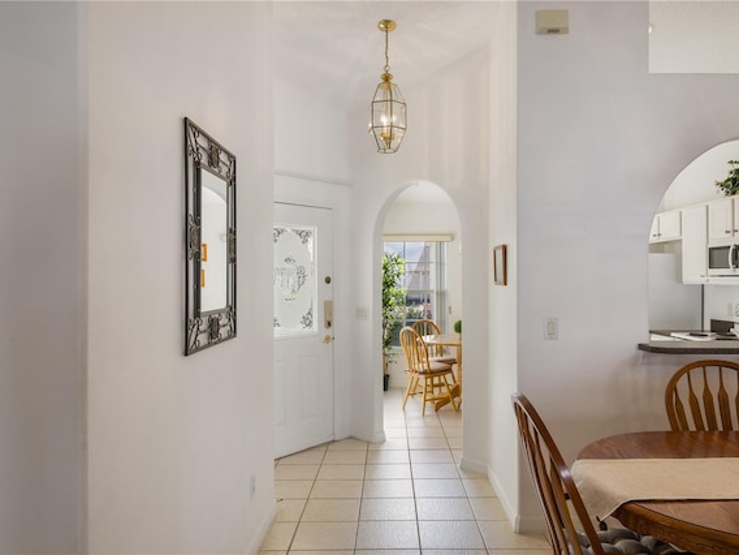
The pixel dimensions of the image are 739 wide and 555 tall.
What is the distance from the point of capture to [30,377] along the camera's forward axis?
3.59 ft

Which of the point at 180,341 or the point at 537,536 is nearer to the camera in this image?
the point at 180,341

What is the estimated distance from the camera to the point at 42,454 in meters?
1.10

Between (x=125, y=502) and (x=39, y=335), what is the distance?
48 centimetres

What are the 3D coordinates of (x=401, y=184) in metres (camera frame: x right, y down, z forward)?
(0.26, -0.76, 4.13)

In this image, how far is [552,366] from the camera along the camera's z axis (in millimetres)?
2687

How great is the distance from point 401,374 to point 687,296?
353cm

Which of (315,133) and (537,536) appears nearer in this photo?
(537,536)

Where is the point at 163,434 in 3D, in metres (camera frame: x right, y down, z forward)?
(-0.60, 0.46, 1.51)

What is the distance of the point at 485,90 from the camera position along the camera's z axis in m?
3.59

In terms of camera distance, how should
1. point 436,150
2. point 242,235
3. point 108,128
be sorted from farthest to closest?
point 436,150
point 242,235
point 108,128

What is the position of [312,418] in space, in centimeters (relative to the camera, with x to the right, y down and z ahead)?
(-47, 117, 424)

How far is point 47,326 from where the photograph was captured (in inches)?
43.0

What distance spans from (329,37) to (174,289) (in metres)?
2.34

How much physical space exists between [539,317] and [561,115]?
109 cm

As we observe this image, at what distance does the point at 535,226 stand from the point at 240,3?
5.88 ft

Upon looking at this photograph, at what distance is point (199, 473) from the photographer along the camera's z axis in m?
1.81

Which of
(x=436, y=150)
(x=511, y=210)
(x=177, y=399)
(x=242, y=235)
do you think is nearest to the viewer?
(x=177, y=399)

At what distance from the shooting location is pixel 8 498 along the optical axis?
3.59 feet

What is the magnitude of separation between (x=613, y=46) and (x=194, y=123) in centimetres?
222

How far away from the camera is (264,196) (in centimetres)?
277

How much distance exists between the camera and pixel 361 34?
3.25m

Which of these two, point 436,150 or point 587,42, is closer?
point 587,42
